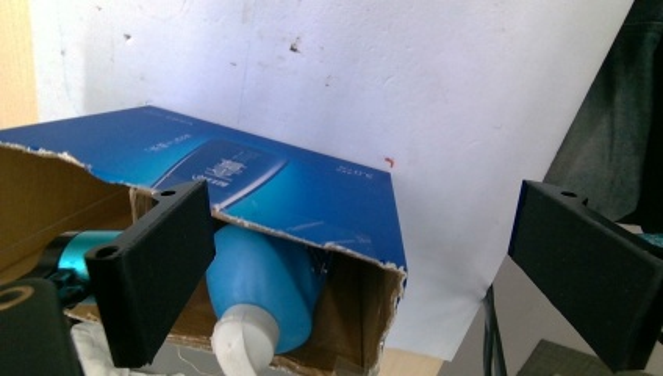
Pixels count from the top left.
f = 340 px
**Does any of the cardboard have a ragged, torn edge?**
Yes, along the front.

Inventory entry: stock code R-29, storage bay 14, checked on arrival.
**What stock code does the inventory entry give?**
The stock code given is R-29.

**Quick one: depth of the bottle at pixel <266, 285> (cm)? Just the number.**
18.4

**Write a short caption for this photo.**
Gripper reaching toward a torn carton

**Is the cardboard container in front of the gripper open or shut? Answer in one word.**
Open

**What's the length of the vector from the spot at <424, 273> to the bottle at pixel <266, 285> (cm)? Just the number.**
23.4

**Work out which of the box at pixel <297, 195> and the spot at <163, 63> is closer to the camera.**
box at pixel <297, 195>

